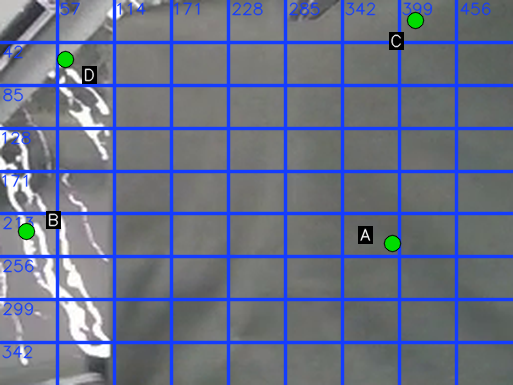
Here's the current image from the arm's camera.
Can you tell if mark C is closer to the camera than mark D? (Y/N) Y
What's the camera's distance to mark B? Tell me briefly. From where the picture was taken, mark B is about 41.4 centimeters away.
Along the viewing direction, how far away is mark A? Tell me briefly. The range from the camera to mark A is 30.5 centimeters.
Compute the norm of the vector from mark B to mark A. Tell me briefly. Mark B and mark A sit about 20.7 centimeters from each other.
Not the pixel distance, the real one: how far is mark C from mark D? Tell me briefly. Measured point to point, mark C and mark D are 19.1 centimeters apart.
